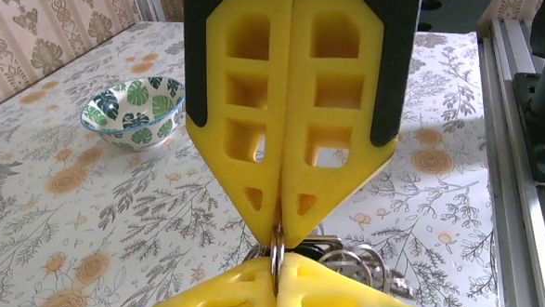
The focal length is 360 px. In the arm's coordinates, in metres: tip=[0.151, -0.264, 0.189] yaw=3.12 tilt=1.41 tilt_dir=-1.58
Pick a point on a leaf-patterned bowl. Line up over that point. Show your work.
Leaf-patterned bowl: at (134, 113)
Going straight down, the gripper lands at: (277, 274)
Gap right in the image ≈ -0.201 m
Gap up in the image ≈ 0.353 m
Image right, in the arm's axes = (cos(yaw), sin(yaw)) = (cos(3.12), sin(3.12)) = (-1.000, 0.022)
Image up, in the arm's axes = (-sin(yaw), cos(yaw)) = (-0.022, -1.000)
Move = gap right × image right + gap up × image up = -0.201 × (-1.000, 0.022) + 0.353 × (-0.022, -1.000) = (0.193, -0.357) m
New position = tip + move = (0.151, -0.264) + (0.193, -0.357) = (0.344, -0.621) m
Length of the move = √(0.193² + (-0.357)²) = 0.406 m
Already lined up (within 0.02 m)? 0.406 ≥ 0.02, so no
